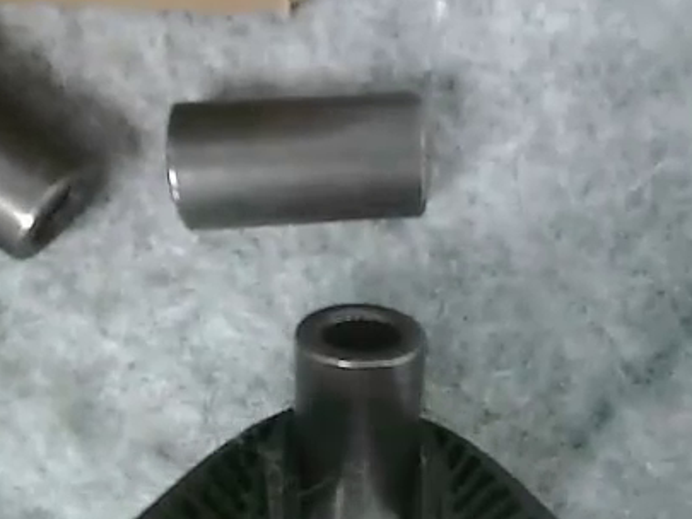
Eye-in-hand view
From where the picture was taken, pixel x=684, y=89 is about 12 cm away.
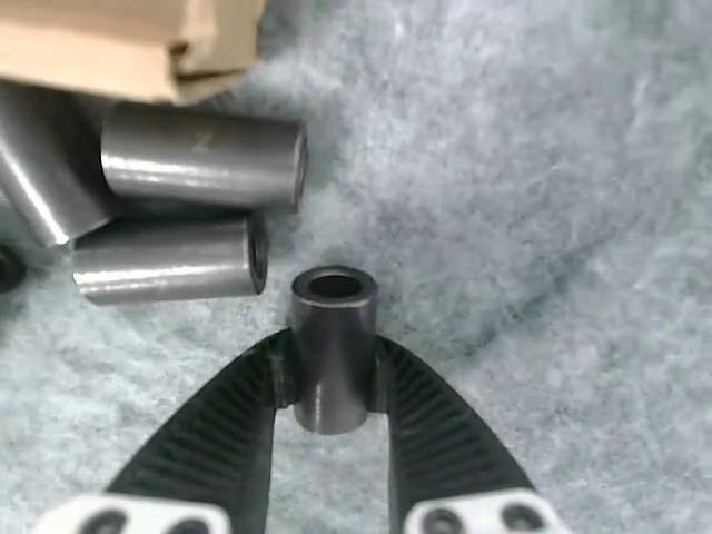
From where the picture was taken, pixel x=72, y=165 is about 9 cm away.
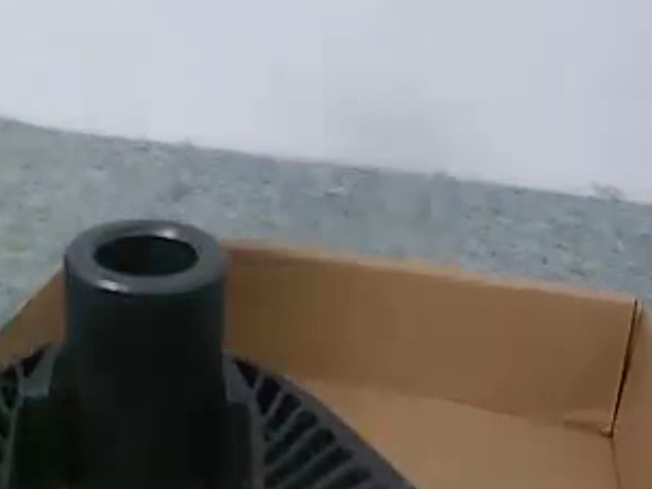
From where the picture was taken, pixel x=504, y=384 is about 29 cm away.
